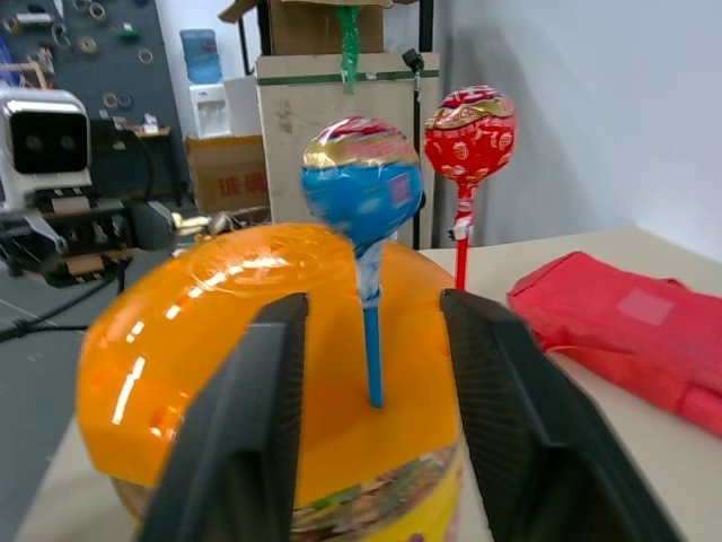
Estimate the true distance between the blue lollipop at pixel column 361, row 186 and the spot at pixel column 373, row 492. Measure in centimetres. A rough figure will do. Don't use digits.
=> Eight centimetres.
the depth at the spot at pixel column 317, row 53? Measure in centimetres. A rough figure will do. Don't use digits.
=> Ninety-nine centimetres.
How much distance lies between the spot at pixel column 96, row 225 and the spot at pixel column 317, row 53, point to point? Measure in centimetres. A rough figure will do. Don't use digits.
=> Eighty-seven centimetres.
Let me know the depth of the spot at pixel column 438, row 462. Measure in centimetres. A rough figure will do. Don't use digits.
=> Twelve centimetres.
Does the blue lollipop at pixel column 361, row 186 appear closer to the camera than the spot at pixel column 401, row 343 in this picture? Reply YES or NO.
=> YES.
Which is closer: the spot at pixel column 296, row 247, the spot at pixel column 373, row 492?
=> The spot at pixel column 373, row 492.
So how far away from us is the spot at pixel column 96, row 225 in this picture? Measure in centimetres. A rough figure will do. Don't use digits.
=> Twenty-five centimetres.
